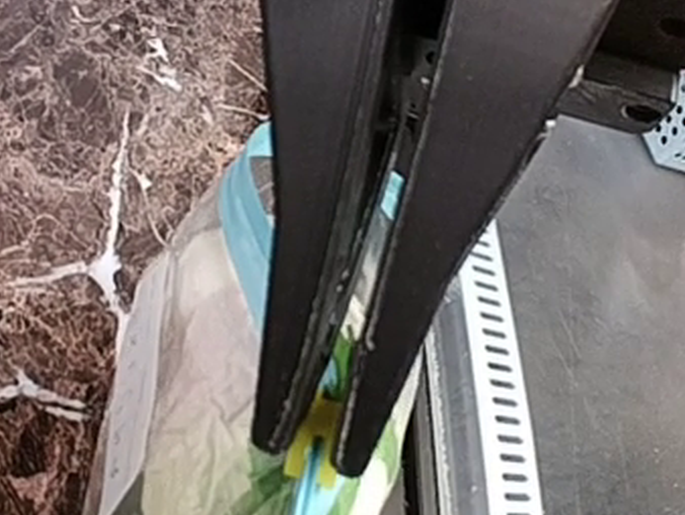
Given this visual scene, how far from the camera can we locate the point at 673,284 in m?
0.540

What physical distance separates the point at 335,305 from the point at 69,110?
286mm

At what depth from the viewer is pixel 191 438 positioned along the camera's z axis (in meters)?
0.119

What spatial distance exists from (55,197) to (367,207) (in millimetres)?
243

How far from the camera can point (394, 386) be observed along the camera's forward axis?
89 millimetres

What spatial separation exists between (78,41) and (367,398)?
0.342 m

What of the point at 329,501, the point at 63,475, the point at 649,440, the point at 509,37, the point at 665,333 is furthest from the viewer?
the point at 665,333

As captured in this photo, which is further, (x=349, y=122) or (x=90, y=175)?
(x=90, y=175)

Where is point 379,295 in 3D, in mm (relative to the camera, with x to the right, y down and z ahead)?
(5, 5, 86)

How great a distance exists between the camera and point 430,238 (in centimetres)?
8.2

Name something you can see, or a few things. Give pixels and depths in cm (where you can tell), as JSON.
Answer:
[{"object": "white radish", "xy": [195, 451], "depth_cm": 11.8}, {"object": "yellow slider", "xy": [327, 430]}]

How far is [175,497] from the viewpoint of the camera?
0.114m

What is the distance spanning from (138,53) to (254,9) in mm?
114

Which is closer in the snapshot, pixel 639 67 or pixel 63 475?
pixel 639 67

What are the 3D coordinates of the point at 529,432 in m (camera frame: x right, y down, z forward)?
(0.105, 0.098, 0.371)

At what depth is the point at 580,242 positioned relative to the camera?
0.497m

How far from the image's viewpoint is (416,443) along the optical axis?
1.087 ft

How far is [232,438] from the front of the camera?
117 millimetres
